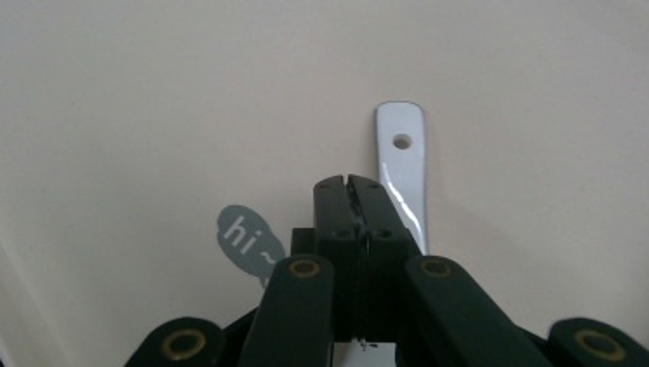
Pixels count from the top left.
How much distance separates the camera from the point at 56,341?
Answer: 13 cm
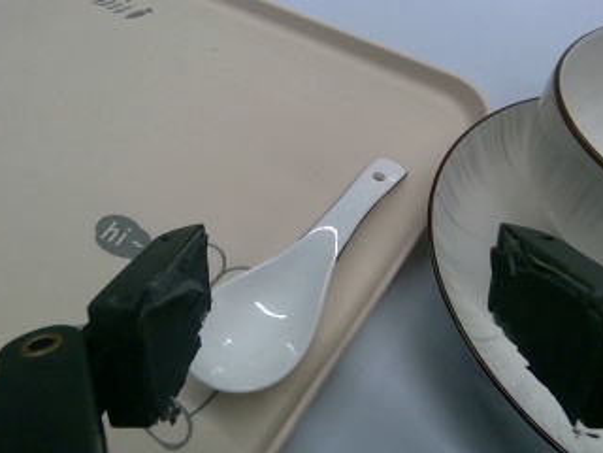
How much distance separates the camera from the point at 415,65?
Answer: 24 cm
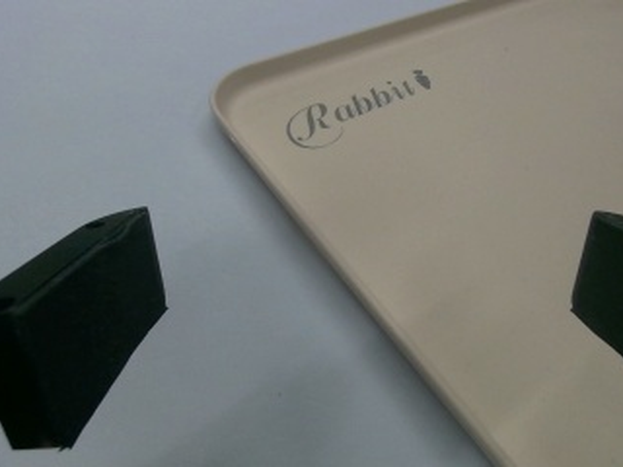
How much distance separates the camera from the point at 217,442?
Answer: 13 cm
